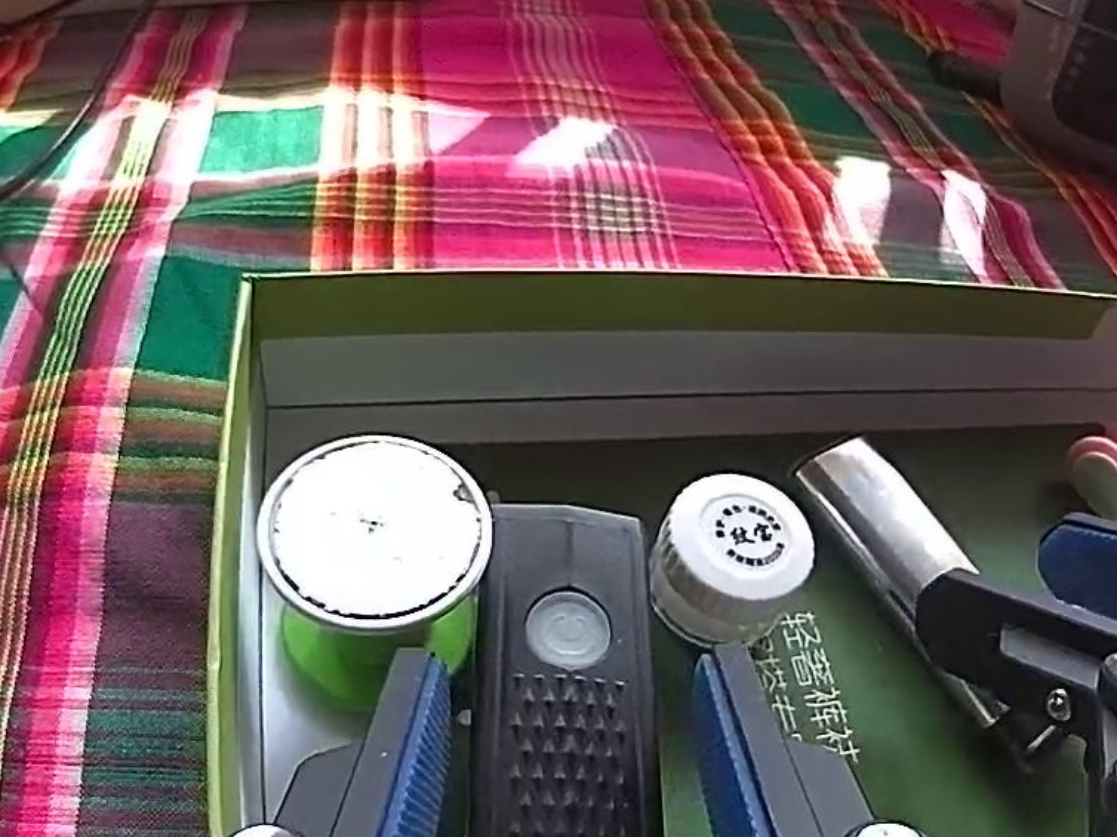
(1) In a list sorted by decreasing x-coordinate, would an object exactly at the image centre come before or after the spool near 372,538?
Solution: Before.
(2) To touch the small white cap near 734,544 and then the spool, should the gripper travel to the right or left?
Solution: Left.
